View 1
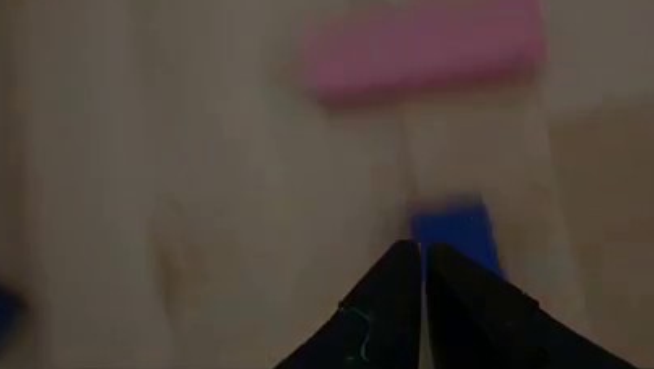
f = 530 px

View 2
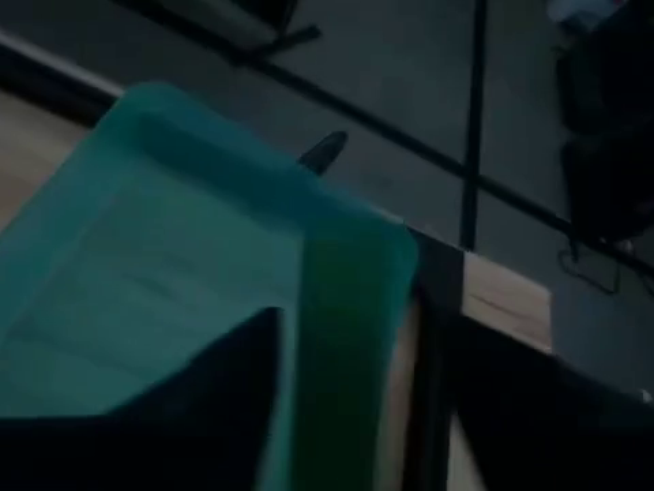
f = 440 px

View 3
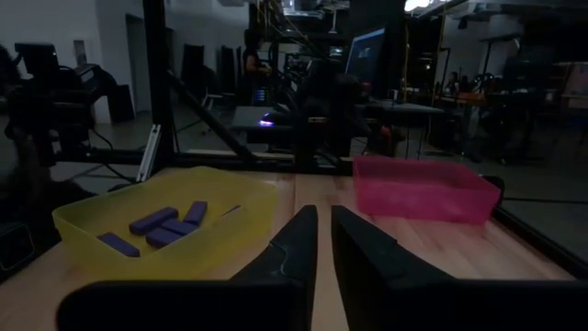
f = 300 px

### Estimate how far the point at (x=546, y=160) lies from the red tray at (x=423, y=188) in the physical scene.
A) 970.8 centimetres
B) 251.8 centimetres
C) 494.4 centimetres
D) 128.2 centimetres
C

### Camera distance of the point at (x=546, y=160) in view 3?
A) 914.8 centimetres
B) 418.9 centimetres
B

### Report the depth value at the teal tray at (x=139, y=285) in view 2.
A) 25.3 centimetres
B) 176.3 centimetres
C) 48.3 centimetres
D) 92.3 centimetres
A

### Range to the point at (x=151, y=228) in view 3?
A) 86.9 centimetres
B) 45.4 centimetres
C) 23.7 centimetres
B

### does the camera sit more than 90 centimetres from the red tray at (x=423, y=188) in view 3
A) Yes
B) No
B

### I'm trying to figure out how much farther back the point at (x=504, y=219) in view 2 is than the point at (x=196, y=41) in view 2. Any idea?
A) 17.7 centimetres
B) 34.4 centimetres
B

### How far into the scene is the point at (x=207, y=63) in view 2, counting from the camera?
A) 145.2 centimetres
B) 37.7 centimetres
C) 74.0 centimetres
A

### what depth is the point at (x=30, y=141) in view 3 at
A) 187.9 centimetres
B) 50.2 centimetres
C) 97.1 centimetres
B

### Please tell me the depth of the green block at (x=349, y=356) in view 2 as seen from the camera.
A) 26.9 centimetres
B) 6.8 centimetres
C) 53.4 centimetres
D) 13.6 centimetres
A

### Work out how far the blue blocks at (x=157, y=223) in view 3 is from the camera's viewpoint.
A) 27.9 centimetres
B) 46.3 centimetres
B

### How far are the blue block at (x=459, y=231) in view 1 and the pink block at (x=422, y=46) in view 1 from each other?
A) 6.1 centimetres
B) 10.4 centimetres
A

